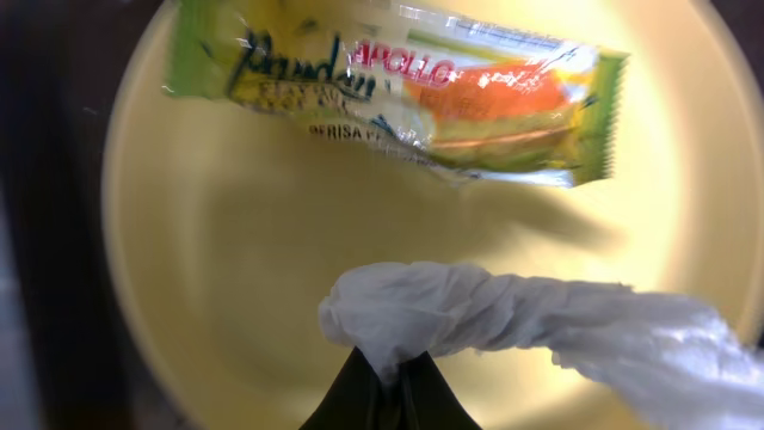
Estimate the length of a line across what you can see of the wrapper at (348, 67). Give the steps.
Physical size ≈ 13.1 cm
Opposite edges: (177, 27), (610, 130)
Size in pixels = √((610 − 177)² + (130 − 27)²) = 445 px
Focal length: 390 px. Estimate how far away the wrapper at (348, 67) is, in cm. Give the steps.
Depth = focal length × physical size ÷ size in pixels = 390 × 13.1 ÷ 445 = 11.5 cm
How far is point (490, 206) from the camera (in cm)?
12.8
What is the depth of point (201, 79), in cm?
10.8
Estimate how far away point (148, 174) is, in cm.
10.7
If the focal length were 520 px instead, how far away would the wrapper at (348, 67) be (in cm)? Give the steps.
Depth = focal length × physical size ÷ size in pixels = 520 × 13.1 ÷ 445 = 15.3 cm
